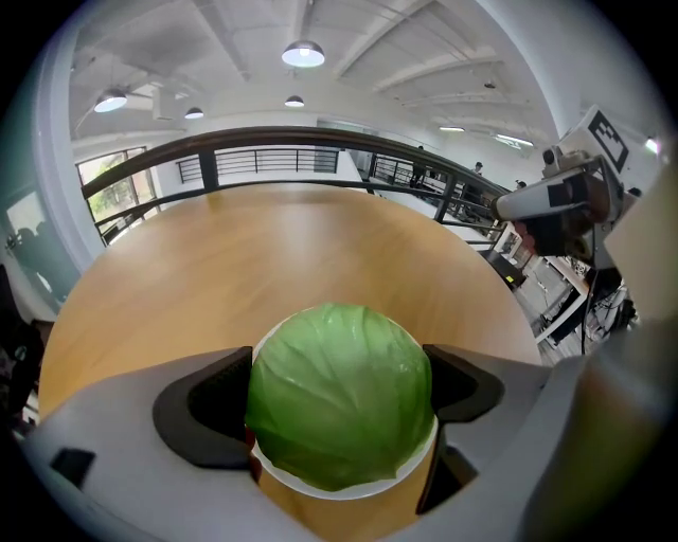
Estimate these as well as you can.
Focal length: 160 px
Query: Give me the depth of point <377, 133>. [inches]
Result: 195.1 inches.
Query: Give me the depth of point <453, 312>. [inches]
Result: 6.9 inches.
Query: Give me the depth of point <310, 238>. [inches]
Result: 10.6 inches.
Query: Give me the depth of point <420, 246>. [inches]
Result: 11.7 inches.
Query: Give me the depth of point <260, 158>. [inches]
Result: 178.1 inches.
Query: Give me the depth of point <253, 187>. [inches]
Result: 21.1 inches.
